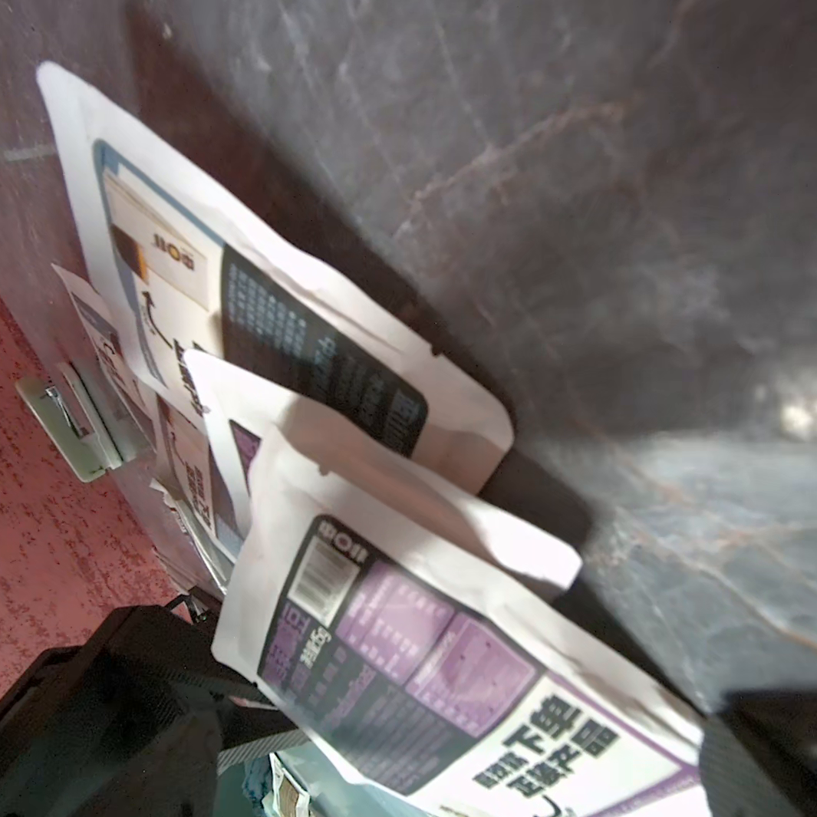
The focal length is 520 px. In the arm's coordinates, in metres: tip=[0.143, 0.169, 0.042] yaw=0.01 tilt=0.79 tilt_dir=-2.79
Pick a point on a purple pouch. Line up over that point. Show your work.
Purple pouch: pixel (426, 686)
Spot straight below the gripper: (505, 686)
Error right in the image: about -0.015 m
Error up in the image: about -0.008 m
Image right, in the arm's axes = (cos(yaw), sin(yaw)) = (cos(0.01), sin(0.01)) = (1.000, 0.010)
Image up, in the arm's axes = (-sin(yaw), cos(yaw)) = (-0.010, 1.000)
Move = error right * image right + error up * image up = -0.015 * (1.000, 0.010) + (-0.008) * (-0.010, 1.000) = (-0.015, -0.008) m
Goal = tip + move = (0.143, 0.169) + (-0.015, -0.008) = (0.128, 0.161) m
Distance to move = sqrt((-0.015)^2 + (-0.008)^2) = 0.017 m
Lined up before the move (within 0.02 m)? 0.017 < 0.02, so yes
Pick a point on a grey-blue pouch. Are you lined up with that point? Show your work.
Grey-blue pouch: pixel (281, 320)
Spot straight below the gripper: (505, 686)
Error right in the image: about -0.072 m
Error up in the image: about 0.048 m
Image right, in the arm's axes = (cos(yaw), sin(yaw)) = (cos(0.01), sin(0.01)) = (1.000, 0.010)
Image up, in the arm's axes = (-sin(yaw), cos(yaw)) = (-0.010, 1.000)
Move = error right * image right + error up * image up = -0.072 * (1.000, 0.010) + 0.048 * (-0.010, 1.000) = (-0.072, 0.047) m
Goal = tip + move = (0.143, 0.169) + (-0.072, 0.047) = (0.071, 0.216) m
Distance to move = sqrt((-0.072)^2 + 0.047^2) = 0.086 m
Lined up (within 0.02 m)? 0.086 >= 0.02, so no
